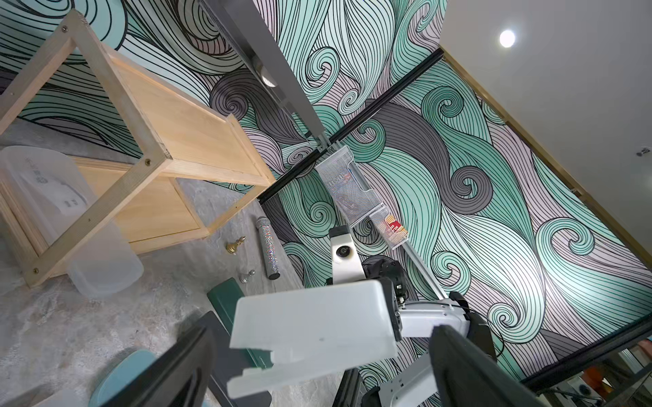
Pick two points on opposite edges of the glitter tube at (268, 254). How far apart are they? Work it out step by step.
True span ≈ 22.3 cm
Opposite edges: (261, 216), (273, 279)
Span in pixels = √((273 − 261)² + (279 − 216)²) = 64 px
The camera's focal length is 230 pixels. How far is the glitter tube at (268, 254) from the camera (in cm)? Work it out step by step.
Depth = focal length × true span ÷ span in pixels = 230 × 22.3 ÷ 64 = 80.1 cm
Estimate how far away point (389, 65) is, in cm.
81.1
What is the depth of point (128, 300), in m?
0.341
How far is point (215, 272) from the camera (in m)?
0.529
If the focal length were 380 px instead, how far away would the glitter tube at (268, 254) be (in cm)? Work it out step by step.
Depth = focal length × true span ÷ span in pixels = 380 × 22.3 ÷ 64 = 132.4 cm
